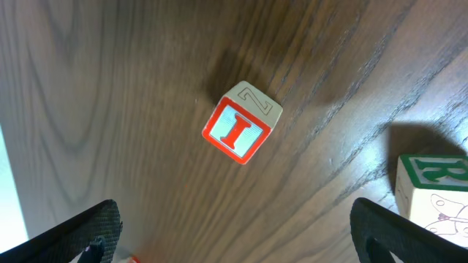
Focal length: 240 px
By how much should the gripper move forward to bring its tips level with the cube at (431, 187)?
1.0 cm
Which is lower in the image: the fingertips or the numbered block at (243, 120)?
the fingertips
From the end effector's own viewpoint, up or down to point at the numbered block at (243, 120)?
up
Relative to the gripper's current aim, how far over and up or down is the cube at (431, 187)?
8.6 cm right and 0.7 cm up
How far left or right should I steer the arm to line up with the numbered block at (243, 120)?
0.5 cm right
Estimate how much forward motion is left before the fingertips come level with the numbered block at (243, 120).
3.6 cm
